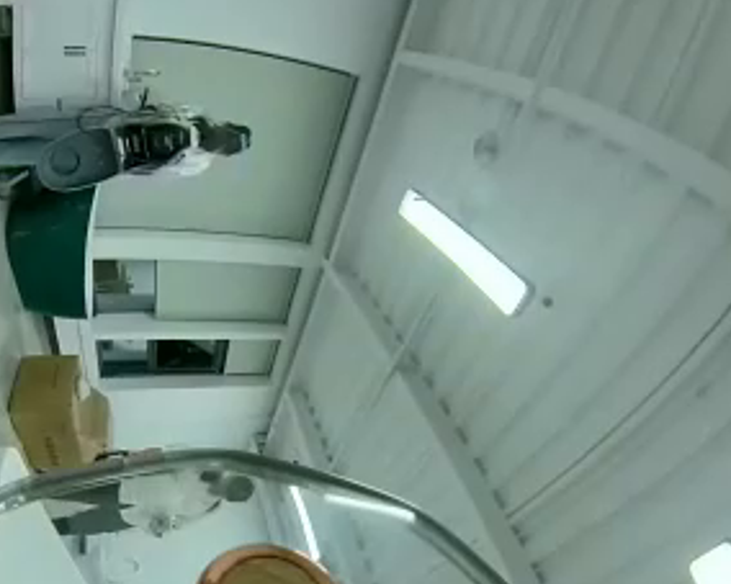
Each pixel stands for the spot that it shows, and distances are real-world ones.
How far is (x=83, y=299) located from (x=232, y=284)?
5.205ft

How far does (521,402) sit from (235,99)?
115.44 inches

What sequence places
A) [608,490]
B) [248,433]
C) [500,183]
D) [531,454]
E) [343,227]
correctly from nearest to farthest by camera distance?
[608,490] < [531,454] < [500,183] < [343,227] < [248,433]

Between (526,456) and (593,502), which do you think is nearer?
(593,502)

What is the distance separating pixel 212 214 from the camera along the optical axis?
11.275 ft

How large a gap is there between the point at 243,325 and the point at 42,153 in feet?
8.864

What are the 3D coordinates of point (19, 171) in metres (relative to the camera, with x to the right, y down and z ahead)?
(-2.095, -0.958, 1.959)

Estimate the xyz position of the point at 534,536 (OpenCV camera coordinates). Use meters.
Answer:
(1.010, 1.260, 1.863)

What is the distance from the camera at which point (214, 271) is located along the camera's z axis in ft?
12.224

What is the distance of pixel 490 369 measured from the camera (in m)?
2.390

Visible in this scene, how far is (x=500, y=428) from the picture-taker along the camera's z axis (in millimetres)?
2247

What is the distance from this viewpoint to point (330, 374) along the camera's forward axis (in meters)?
4.100

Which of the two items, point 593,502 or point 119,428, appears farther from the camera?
point 119,428

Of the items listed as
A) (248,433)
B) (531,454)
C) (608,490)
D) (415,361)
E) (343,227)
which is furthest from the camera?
(248,433)

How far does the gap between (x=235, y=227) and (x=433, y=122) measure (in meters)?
1.896

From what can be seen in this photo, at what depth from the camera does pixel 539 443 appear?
2.003m

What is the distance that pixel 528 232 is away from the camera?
2.276m

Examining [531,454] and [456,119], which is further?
[456,119]

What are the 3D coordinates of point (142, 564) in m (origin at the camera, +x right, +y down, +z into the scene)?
(-2.451, 2.996, 3.128)

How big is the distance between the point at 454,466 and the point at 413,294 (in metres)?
1.348

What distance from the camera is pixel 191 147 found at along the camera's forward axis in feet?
7.162

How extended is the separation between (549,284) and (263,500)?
407.4 cm

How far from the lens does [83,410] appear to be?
88.32 inches
